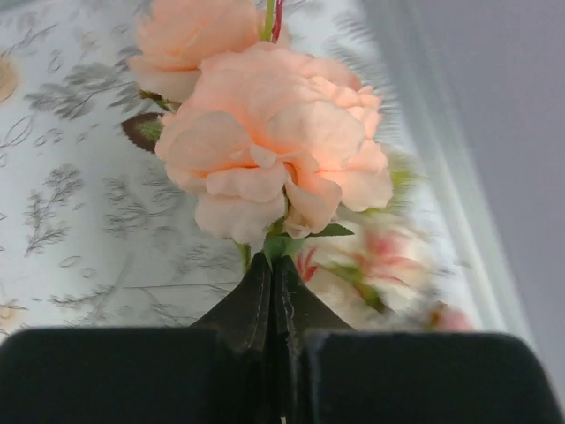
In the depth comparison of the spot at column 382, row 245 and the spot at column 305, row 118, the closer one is the spot at column 305, row 118.
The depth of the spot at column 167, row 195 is 21 centimetres.
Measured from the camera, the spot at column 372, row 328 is 24 centimetres away.
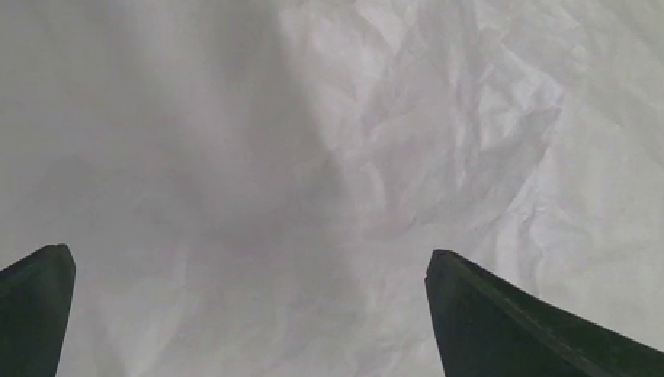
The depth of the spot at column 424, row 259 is 20 centimetres.
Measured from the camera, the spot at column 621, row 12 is 20 centimetres away.
